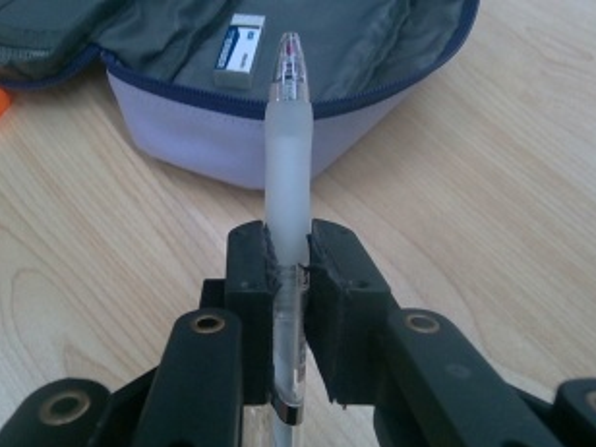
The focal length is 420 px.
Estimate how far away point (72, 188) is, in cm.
19.8
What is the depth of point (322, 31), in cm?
21.9
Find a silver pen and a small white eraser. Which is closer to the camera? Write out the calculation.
Silver pen: at (289, 119), depth ≈ 9.9 cm
Small white eraser: at (244, 33), depth ≈ 21.4 cm
Depths: 9.9 < 21.4
Closer to the camera: silver pen
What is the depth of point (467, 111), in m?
0.205
